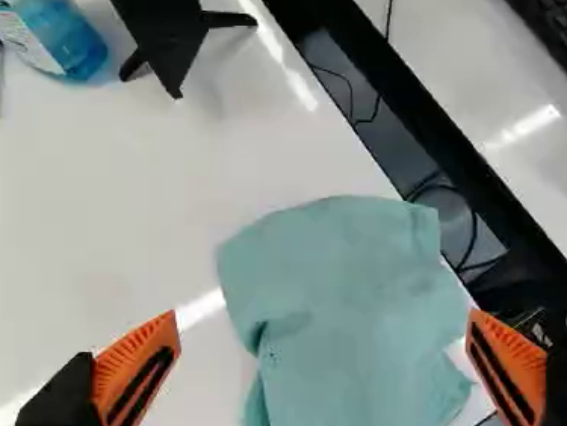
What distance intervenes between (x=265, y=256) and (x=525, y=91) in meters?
0.31

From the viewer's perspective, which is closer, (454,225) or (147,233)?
(147,233)

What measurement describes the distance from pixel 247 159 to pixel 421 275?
0.20 metres

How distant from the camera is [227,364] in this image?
30.2 cm

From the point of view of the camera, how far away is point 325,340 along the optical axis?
0.28 m

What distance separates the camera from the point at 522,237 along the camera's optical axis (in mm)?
336

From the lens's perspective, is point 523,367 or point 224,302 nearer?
point 523,367

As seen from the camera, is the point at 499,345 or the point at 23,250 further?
the point at 23,250

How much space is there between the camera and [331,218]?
0.32 metres

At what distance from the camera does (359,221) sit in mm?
315

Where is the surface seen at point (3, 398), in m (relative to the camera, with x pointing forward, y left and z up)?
(0.309, 0.231, -0.155)

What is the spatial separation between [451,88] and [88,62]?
36.6 cm

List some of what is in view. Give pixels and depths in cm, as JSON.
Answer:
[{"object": "bottle", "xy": [77, 47], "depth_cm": 37.3}, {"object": "label", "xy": [21, 32], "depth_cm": 33.9}]

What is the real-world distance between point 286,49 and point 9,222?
320 millimetres

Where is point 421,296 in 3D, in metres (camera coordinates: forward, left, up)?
(0.282, -0.113, -0.069)

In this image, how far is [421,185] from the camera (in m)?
1.09

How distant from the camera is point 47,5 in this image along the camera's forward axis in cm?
33.2

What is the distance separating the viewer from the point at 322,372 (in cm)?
27.8
